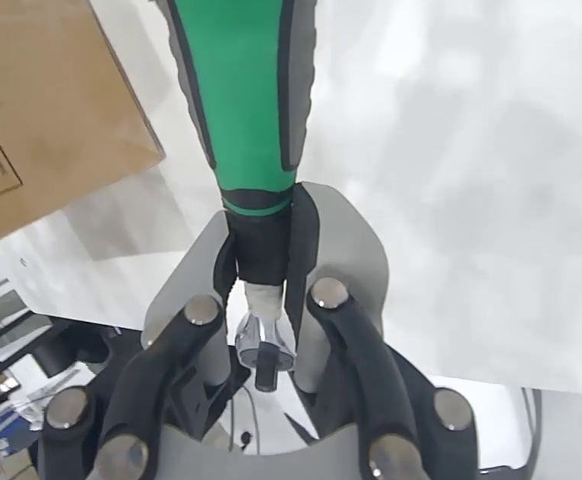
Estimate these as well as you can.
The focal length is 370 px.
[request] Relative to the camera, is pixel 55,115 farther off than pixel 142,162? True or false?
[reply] false
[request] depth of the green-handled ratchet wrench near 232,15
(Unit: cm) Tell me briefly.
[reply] Roughly 5.5 cm from the viewpoint.
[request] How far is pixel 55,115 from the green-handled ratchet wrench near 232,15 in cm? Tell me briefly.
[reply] About 22.3 cm apart.
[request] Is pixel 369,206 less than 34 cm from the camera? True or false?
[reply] true
